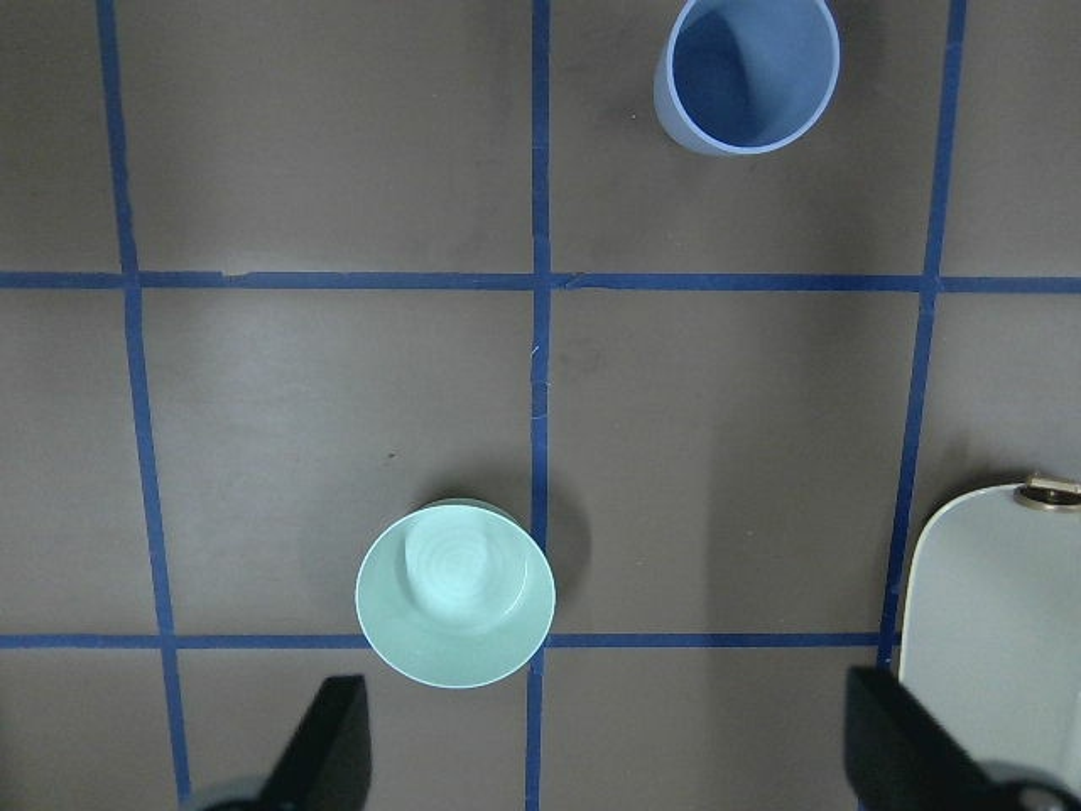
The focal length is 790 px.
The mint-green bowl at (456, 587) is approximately 119 millimeters in width.
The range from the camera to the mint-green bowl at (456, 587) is 519 millimeters.
